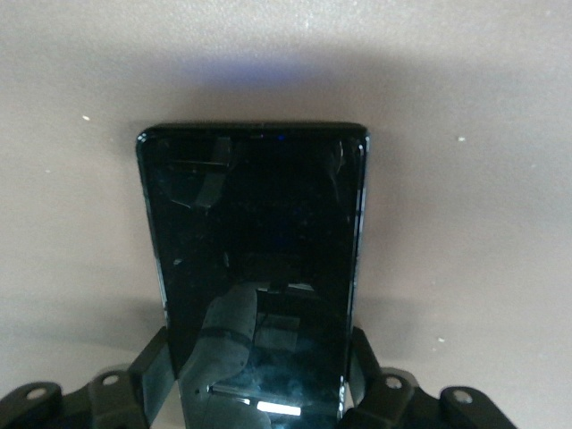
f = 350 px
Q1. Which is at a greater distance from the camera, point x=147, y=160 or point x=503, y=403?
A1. point x=503, y=403

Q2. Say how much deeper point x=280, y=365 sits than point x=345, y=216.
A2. 2.3 cm

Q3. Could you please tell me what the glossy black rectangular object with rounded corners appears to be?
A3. A smartphone

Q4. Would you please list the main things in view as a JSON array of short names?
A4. ["black phone", "black gripper fingers", "light grey surface"]

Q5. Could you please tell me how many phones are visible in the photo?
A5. There is one phone in the photo.

